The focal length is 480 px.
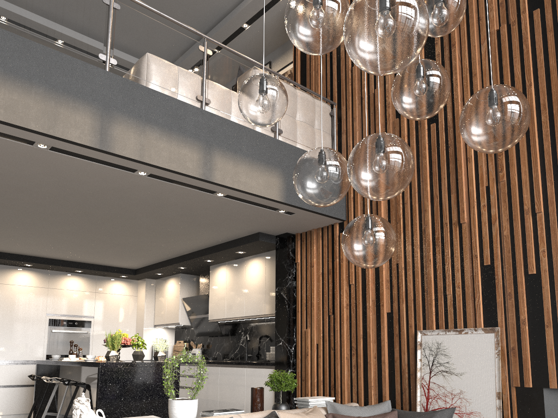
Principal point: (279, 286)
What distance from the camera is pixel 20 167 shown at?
3671 millimetres

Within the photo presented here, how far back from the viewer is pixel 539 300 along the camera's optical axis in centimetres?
353

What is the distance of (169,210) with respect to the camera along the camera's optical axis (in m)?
4.72

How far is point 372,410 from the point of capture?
12.8 feet

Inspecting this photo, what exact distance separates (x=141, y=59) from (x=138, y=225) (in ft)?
6.40

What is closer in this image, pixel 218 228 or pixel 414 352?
pixel 414 352

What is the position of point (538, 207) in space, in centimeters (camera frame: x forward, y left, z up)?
(357, -194, 59)

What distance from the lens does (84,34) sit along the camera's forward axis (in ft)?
11.3

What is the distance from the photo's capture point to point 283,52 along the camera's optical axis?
6.96 metres

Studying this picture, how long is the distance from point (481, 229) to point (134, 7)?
5.62m

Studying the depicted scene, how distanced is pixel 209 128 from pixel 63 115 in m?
1.18

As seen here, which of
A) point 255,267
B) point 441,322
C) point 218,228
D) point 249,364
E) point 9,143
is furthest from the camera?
point 255,267

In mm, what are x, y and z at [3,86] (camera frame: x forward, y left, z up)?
(2962, 1711, 1242)

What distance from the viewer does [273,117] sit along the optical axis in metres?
1.74

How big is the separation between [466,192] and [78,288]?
6179 mm

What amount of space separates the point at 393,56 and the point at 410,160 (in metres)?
0.42

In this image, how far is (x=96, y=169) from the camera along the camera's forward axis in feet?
12.1

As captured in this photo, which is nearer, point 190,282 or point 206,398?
point 206,398

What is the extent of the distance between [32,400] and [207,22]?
241 inches

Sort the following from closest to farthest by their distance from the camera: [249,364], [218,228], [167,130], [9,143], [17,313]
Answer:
1. [9,143]
2. [167,130]
3. [218,228]
4. [249,364]
5. [17,313]

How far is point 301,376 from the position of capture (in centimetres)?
533

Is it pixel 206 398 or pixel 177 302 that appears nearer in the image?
pixel 206 398

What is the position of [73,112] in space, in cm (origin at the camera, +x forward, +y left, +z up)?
(324, 139, 118)
